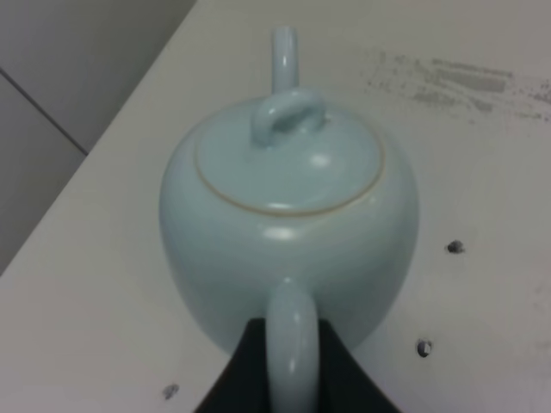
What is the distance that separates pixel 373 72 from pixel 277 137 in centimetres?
35.7

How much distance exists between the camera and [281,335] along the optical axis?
9.5 centimetres

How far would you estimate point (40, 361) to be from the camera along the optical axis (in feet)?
1.307

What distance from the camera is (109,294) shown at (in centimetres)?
41.3

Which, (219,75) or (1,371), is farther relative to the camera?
(219,75)

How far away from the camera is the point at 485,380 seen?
31.6 cm

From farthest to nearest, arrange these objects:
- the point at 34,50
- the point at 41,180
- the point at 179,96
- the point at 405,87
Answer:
the point at 41,180, the point at 34,50, the point at 179,96, the point at 405,87

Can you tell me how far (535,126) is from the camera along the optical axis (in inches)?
15.54

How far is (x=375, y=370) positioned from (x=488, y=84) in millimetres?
386

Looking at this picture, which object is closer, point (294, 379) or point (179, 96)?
point (294, 379)

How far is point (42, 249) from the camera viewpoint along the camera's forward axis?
1.490 feet

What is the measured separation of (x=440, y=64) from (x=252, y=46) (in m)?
0.183

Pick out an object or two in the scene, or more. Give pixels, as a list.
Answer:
- pale blue porcelain teapot (288,215)

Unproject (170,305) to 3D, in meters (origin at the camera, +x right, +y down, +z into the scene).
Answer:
(-0.083, 0.072, 0.394)

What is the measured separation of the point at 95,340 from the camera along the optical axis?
395 millimetres

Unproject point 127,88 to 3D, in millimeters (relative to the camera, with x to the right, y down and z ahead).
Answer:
(-203, -162, 700)

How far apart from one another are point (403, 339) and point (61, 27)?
508 millimetres

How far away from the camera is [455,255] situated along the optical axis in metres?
0.360
